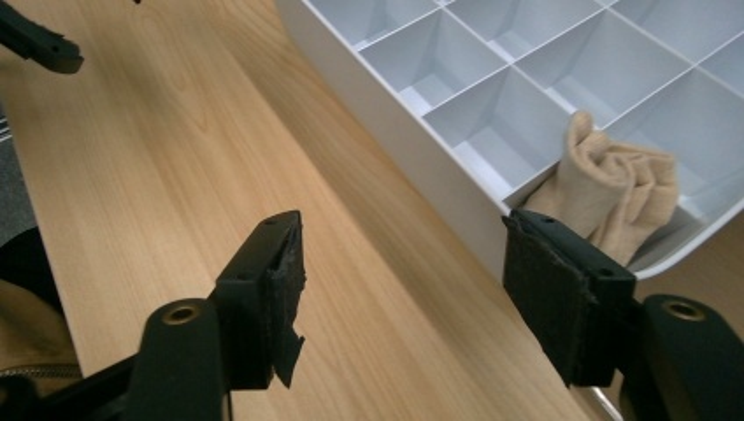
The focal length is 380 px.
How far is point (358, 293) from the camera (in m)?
0.223
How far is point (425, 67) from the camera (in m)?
0.277
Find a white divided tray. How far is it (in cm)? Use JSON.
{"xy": [464, 76], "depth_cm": 25.9}
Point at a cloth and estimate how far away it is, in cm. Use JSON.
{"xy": [611, 190], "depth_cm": 15.3}
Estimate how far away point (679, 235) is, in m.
0.168
